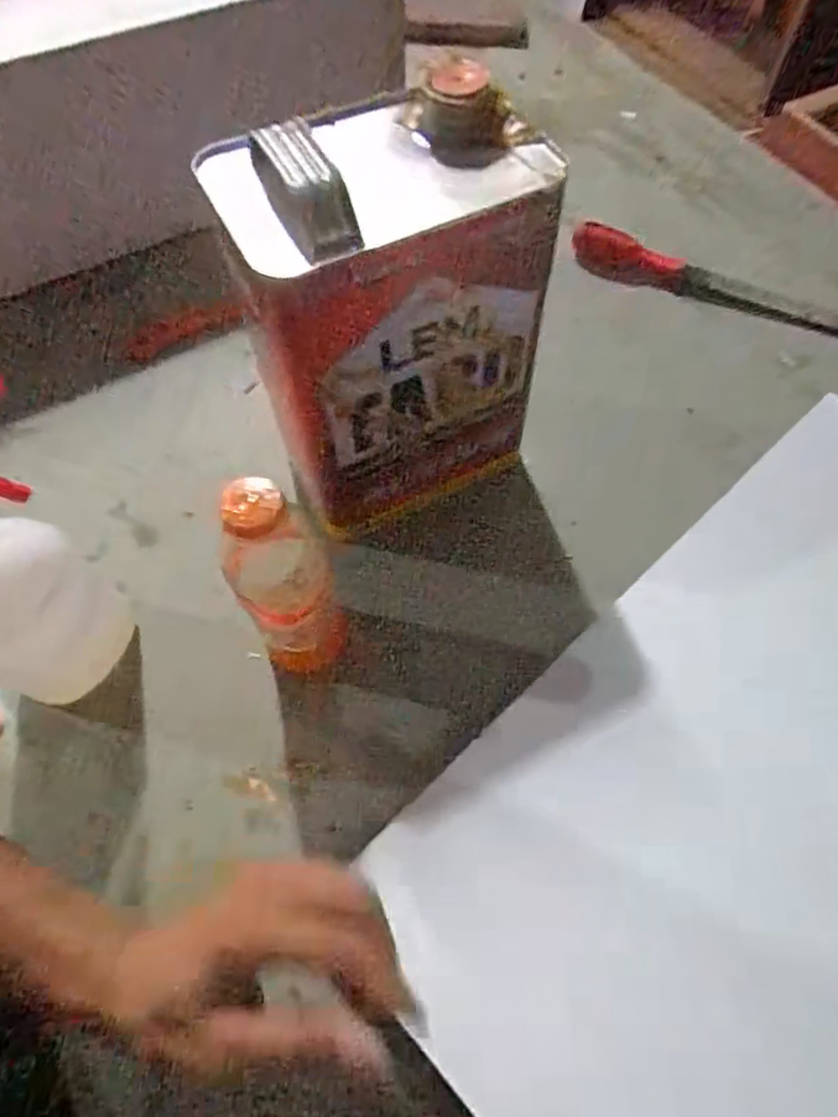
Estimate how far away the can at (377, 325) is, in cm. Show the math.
Edges: (347, 105), (473, 481)
Actual size ≈ 25.6 cm
Size in pixels = √((473 − 347)² + (481 − 105)²) = 397 px
Focal length ≈ 690 px
Depth = focal length × actual size / size in pixels = 690 × 25.6 / 397 = 44.5 cm
